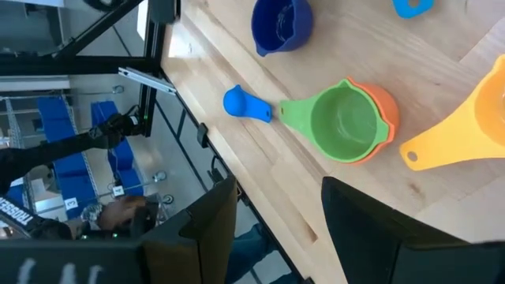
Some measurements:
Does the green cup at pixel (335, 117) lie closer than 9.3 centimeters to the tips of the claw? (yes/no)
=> no
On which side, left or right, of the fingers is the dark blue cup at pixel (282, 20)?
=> right
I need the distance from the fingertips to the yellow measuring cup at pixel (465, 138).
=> about 17.8 centimeters
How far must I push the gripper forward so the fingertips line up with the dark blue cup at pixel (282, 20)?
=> about 29.1 centimeters
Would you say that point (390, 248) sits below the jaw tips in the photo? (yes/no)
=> yes
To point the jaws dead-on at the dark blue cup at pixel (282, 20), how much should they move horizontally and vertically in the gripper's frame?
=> 2.9 centimeters right / 9.1 centimeters up
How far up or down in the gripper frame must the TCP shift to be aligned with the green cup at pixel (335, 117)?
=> 2.2 centimeters down
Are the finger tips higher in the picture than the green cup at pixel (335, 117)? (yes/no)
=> no
